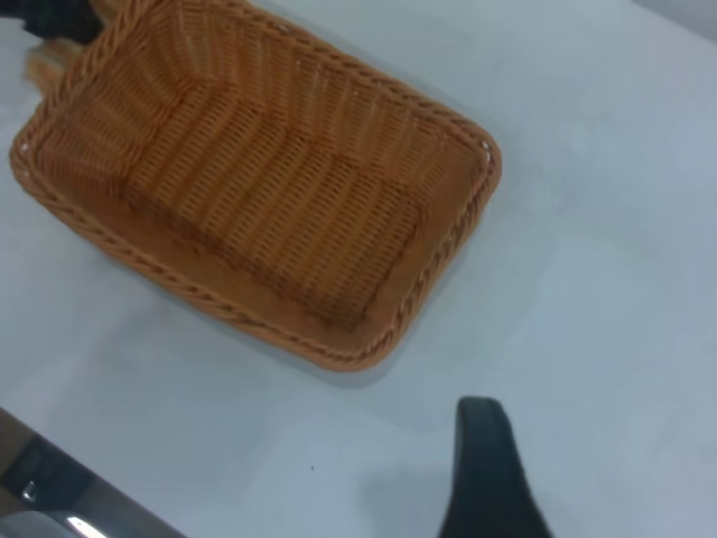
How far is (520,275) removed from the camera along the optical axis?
544 mm

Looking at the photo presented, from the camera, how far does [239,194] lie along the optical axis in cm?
55.7

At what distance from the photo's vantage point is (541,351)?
526 mm

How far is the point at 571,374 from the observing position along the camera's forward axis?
1.707 ft

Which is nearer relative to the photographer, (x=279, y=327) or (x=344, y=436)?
(x=279, y=327)

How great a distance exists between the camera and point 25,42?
24.17 inches

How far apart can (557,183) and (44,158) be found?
0.394 metres

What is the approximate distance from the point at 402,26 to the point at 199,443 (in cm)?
39.6

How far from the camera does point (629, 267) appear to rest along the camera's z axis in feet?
1.786

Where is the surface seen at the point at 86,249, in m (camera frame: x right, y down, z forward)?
(-0.216, -0.020, 0.557)

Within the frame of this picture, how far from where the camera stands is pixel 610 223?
55.6cm

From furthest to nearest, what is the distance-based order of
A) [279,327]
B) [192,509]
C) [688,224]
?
1. [688,224]
2. [192,509]
3. [279,327]

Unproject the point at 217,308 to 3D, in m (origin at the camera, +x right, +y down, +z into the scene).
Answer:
(-0.088, 0.023, 0.445)

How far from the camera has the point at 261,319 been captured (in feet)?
1.463

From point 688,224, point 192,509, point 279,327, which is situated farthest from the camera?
point 688,224

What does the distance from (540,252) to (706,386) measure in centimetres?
15.6

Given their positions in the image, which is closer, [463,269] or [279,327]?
[279,327]

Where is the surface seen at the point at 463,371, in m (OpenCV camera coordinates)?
(0.085, 0.075, 0.523)

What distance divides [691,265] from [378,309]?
0.252 m

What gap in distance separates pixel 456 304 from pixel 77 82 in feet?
1.063

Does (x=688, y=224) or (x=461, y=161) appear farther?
(x=688, y=224)

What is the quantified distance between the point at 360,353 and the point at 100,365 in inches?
8.71

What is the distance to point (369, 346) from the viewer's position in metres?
0.435
